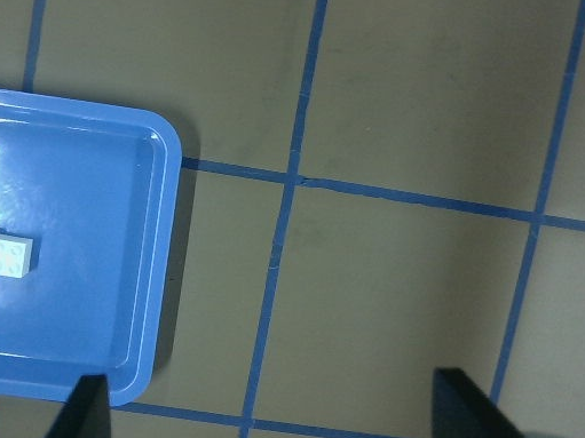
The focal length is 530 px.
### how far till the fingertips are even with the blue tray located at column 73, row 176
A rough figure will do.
Estimated 0.32m.

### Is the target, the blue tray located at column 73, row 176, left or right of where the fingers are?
Looks like left.

